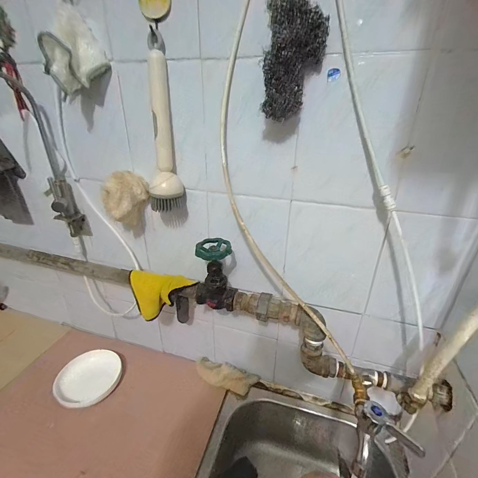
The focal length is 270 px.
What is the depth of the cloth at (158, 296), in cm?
54.3
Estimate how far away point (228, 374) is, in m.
0.644
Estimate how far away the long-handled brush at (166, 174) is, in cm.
44.1
